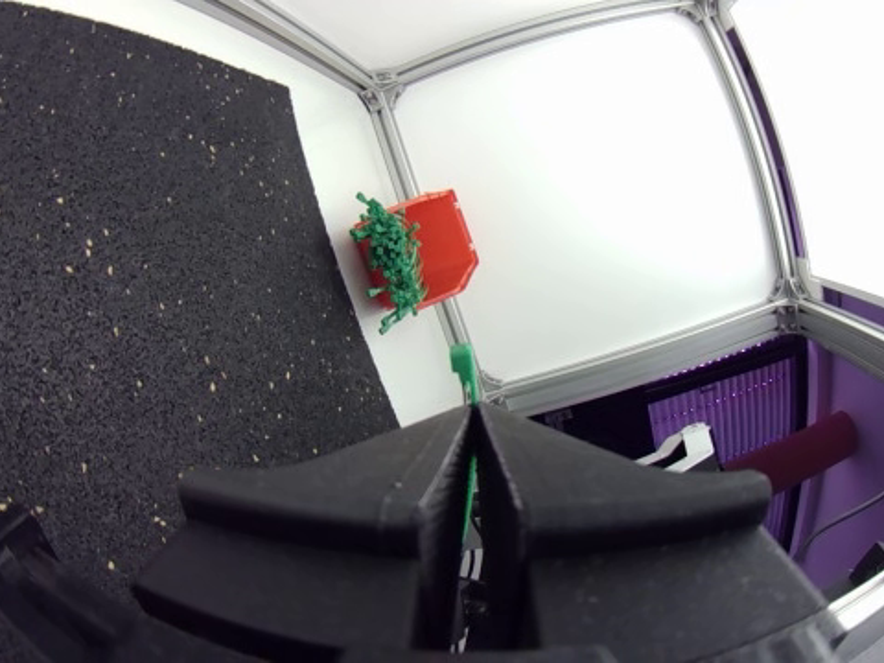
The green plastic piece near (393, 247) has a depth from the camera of 45.5 centimetres.
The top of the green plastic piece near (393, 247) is 9.6 centimetres above the table.
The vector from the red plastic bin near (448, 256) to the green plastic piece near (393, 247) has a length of 27.6 centimetres.
